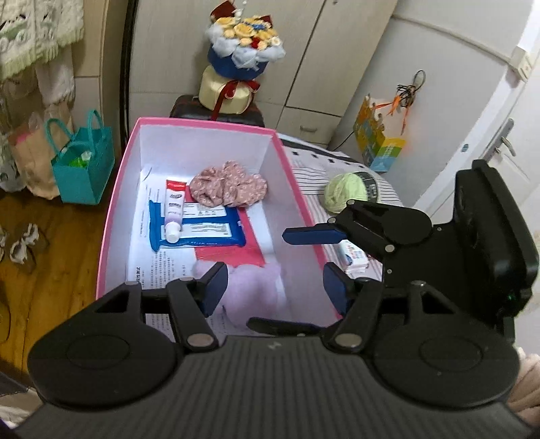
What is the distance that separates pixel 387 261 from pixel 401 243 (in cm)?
1.8

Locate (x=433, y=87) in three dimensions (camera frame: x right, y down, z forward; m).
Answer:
(0.607, -0.455, 0.727)

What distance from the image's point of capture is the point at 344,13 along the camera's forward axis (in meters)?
0.807

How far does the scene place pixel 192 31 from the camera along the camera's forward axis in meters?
0.742

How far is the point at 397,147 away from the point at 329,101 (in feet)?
1.557

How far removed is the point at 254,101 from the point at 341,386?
1.158 meters

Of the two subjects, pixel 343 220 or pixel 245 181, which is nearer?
pixel 343 220

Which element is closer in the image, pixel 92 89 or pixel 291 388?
pixel 291 388

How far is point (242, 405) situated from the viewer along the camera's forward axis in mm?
37

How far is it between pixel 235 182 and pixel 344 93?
103.0 cm

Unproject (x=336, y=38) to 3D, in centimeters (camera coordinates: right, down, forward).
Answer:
(28.2, -74.8, 90.7)

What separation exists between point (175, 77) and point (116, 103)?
452 millimetres

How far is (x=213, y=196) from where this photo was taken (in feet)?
1.118

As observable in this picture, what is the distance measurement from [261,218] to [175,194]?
13.6cm

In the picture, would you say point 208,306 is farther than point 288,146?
No

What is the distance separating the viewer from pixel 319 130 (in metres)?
1.306

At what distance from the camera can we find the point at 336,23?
845 mm

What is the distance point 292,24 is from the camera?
32.39 inches

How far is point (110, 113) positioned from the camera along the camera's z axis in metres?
1.020

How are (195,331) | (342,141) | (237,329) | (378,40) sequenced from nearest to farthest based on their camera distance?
1. (195,331)
2. (237,329)
3. (378,40)
4. (342,141)

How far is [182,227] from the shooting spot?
1.009ft

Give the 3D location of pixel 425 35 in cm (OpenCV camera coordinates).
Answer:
(64.1, -72.4, 72.1)

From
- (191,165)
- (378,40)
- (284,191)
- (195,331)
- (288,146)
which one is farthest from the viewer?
(378,40)
